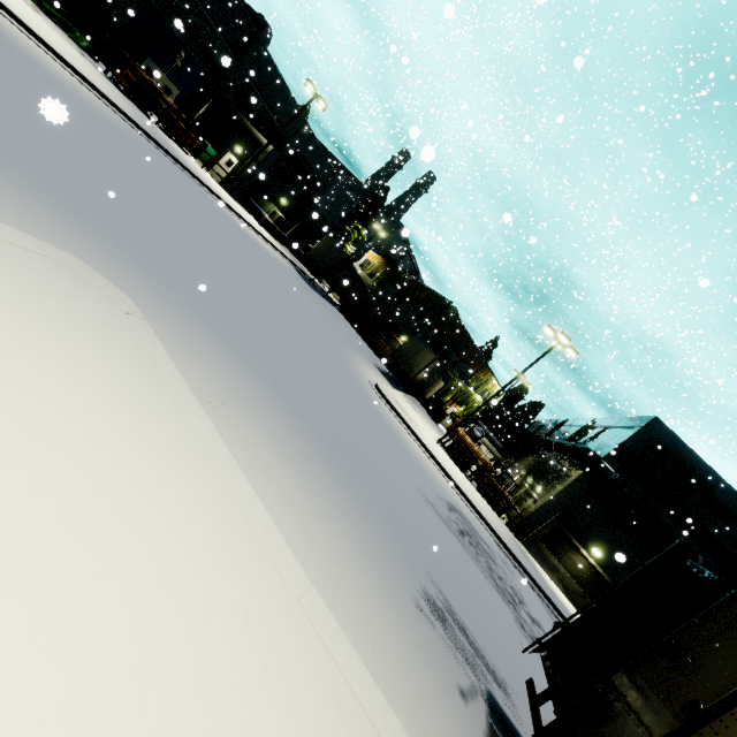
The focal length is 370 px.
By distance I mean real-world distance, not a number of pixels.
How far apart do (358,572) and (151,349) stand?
14.7 ft

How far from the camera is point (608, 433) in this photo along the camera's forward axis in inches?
1045

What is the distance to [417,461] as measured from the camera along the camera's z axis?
15.8 meters

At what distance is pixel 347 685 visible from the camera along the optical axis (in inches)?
142

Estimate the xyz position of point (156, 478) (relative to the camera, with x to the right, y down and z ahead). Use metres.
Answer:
(-2.01, 1.04, 3.49)

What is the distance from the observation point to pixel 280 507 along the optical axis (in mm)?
5305

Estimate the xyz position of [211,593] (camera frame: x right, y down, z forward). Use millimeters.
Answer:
(-1329, 1903, 3115)

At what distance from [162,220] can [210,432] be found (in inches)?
348

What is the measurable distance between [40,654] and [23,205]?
20.5 ft

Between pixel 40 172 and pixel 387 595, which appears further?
pixel 40 172

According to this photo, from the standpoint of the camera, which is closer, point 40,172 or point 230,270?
point 40,172

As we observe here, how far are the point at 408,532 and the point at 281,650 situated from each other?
5934 mm

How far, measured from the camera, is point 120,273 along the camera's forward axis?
6.41 meters

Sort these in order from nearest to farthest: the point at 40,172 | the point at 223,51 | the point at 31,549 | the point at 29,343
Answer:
the point at 31,549, the point at 29,343, the point at 40,172, the point at 223,51

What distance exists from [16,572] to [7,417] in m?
1.21

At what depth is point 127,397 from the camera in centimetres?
394

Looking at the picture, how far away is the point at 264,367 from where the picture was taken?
8.80 metres

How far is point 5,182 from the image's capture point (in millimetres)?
5516

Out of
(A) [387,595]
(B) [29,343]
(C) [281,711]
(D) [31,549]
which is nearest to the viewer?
(D) [31,549]

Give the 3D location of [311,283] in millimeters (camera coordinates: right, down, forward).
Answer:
(-5462, -8111, 35312)

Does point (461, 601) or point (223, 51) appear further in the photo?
point (223, 51)

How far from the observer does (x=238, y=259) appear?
1554 centimetres

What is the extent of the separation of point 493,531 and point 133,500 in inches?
702
